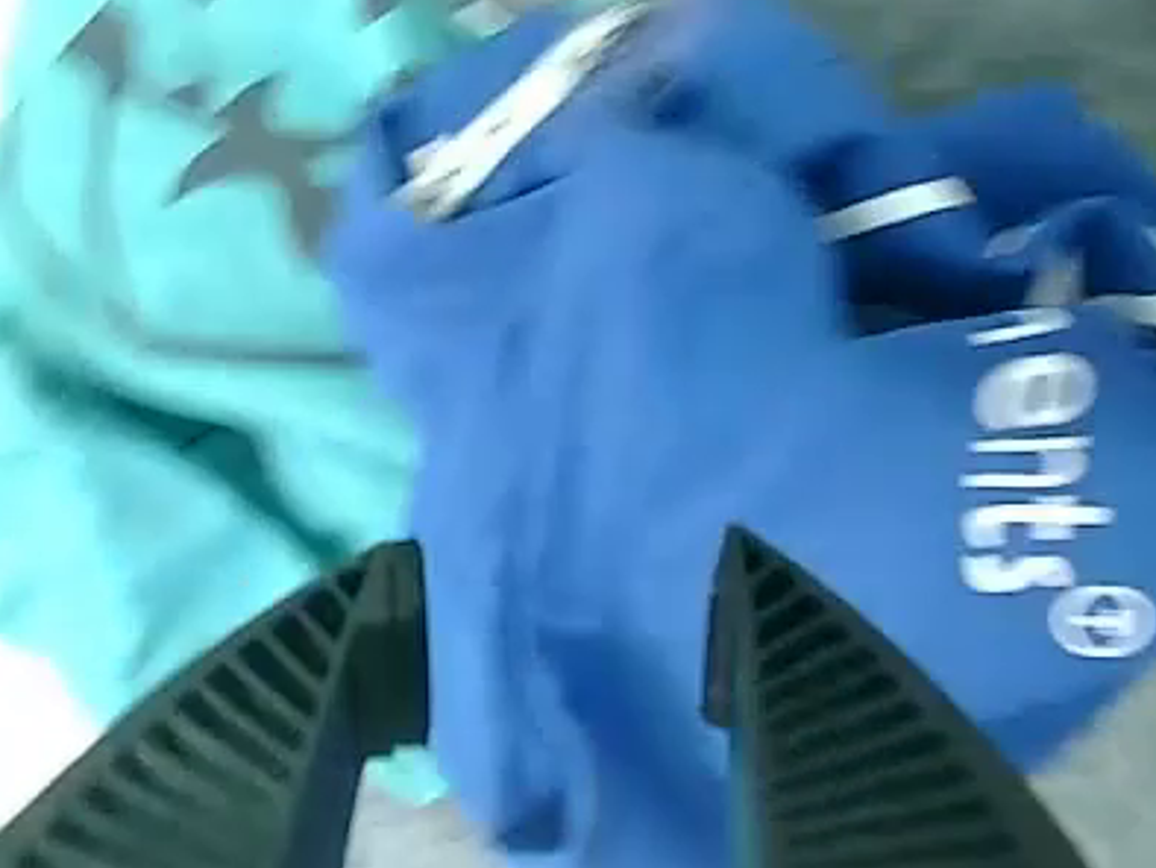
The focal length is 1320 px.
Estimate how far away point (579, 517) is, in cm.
22.8
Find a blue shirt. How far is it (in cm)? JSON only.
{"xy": [890, 470], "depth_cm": 20.8}
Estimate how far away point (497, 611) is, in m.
0.23
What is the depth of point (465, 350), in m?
0.24
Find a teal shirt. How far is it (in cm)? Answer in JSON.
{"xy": [98, 324], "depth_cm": 25.9}
